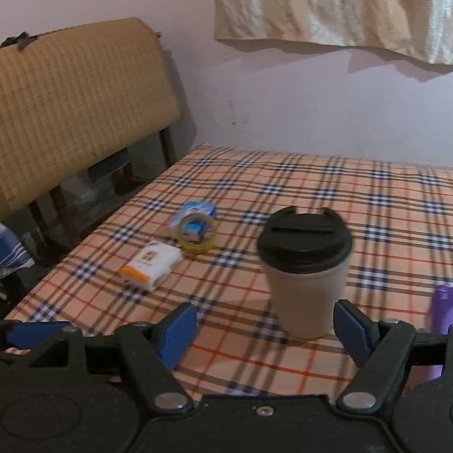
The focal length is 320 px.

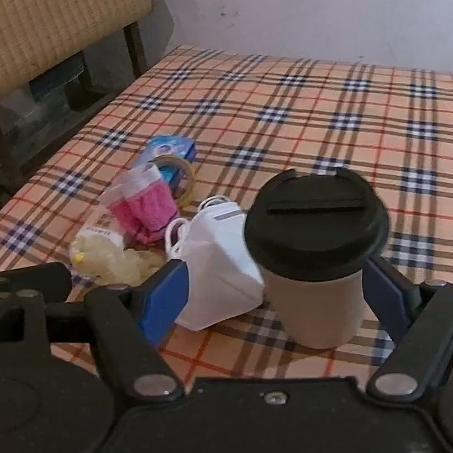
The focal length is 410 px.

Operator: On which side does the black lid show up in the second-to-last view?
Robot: right
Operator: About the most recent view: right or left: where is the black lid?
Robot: right
